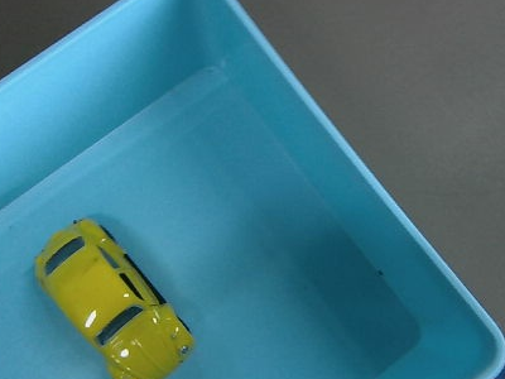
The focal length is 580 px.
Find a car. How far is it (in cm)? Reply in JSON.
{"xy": [86, 273], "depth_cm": 33.5}
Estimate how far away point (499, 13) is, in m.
0.397
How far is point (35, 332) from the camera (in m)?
0.359
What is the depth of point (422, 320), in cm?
34.4
